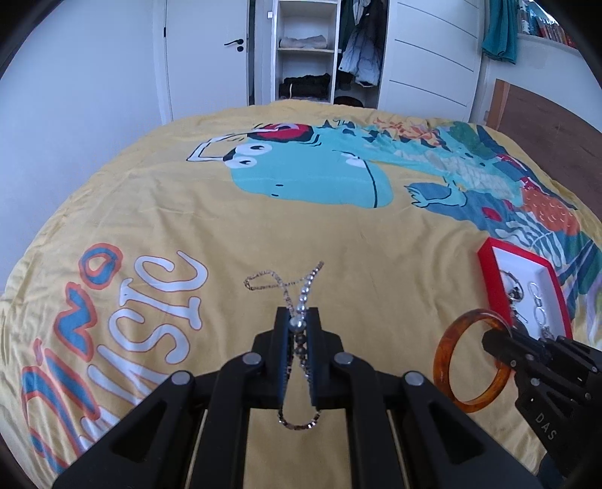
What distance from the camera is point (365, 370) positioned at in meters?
0.066

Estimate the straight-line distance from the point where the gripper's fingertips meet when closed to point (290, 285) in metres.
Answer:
0.128

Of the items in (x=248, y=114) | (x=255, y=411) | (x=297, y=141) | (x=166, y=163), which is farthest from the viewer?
(x=248, y=114)

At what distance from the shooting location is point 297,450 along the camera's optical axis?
13.9cm

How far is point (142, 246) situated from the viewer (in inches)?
10.96

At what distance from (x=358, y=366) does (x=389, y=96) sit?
1.555m

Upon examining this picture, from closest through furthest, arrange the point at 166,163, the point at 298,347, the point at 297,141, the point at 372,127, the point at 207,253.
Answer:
the point at 298,347 → the point at 207,253 → the point at 166,163 → the point at 297,141 → the point at 372,127

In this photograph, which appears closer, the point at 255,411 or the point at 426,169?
the point at 255,411

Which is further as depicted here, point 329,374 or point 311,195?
point 311,195

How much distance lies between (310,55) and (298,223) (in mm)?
1724

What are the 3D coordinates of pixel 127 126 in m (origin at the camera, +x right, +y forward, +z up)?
(-1.358, 1.259, 1.009)

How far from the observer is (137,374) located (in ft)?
0.531

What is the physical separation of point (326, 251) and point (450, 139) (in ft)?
2.991

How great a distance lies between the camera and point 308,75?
47.04 inches

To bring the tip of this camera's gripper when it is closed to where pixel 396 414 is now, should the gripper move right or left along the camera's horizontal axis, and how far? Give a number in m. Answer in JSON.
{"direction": "right", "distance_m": 0.032}

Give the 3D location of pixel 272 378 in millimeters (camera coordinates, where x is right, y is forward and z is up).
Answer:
(-8, 68, -41)

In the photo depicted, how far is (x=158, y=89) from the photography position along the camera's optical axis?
1.436 m

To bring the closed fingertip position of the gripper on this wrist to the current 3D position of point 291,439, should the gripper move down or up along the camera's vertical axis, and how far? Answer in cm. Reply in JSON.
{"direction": "down", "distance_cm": 12.0}

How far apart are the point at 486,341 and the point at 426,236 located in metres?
0.227

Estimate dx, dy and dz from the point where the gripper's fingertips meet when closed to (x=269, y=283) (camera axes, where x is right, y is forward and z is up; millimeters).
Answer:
(-32, 129, 0)

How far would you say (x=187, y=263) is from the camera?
0.267 meters

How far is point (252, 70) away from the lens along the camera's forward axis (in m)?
1.357

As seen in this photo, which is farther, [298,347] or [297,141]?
[297,141]

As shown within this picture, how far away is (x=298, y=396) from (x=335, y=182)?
1.164 feet

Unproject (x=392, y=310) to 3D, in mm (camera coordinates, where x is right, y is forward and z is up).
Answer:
(106, 238, -63)

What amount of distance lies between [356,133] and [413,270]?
52.5cm

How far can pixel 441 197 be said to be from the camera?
407 mm
